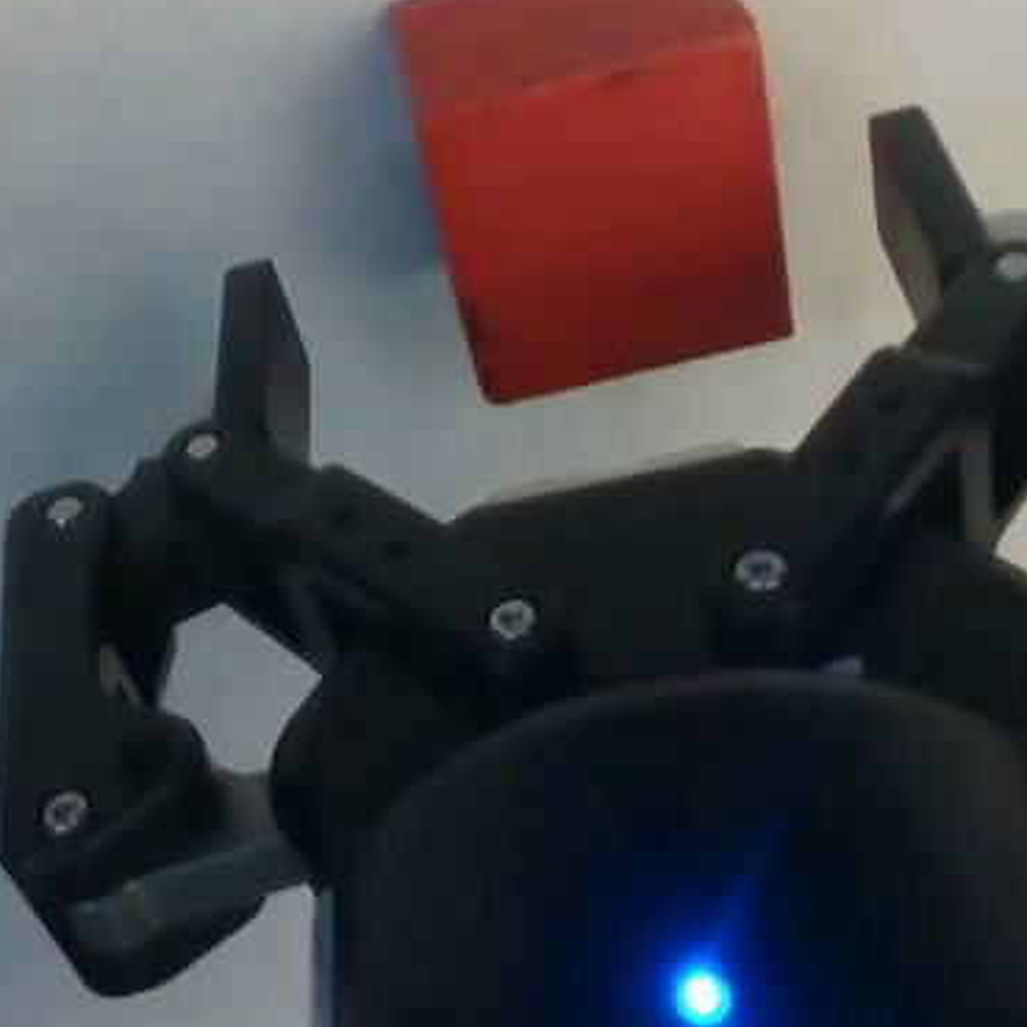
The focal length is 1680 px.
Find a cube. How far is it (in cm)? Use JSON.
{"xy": [584, 84], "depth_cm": 22.9}
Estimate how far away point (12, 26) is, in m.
0.272
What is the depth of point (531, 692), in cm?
13.7
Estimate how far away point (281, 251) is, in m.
0.296
